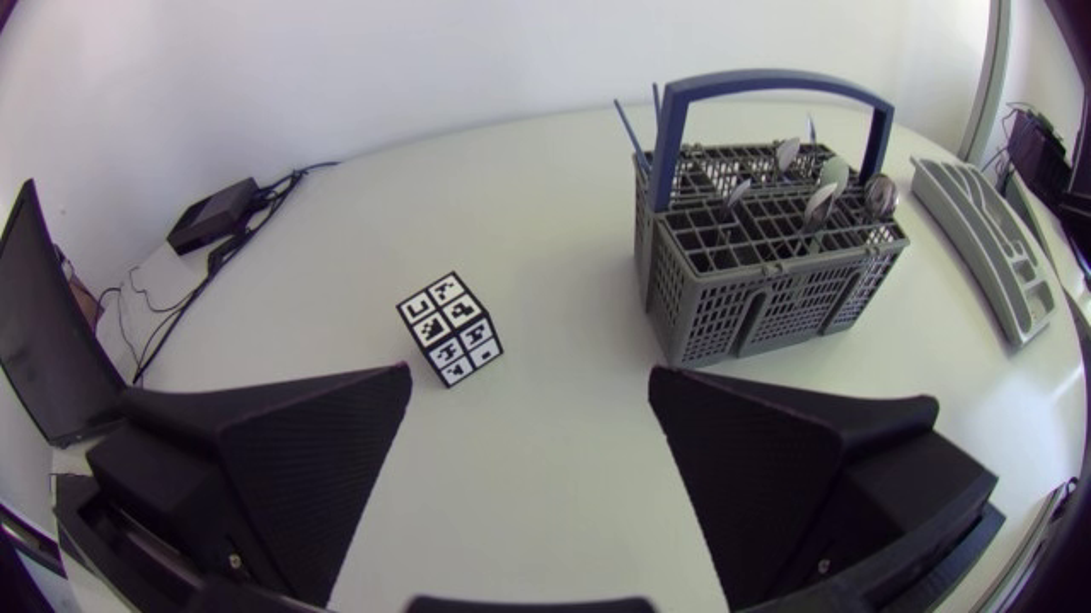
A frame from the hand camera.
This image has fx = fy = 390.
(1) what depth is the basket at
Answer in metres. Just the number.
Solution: 0.218
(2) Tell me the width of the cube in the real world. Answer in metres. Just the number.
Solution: 0.058
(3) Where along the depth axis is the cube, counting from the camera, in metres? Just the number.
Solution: 0.299
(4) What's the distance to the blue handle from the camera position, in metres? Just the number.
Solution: 0.184
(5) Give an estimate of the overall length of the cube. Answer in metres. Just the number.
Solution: 0.082
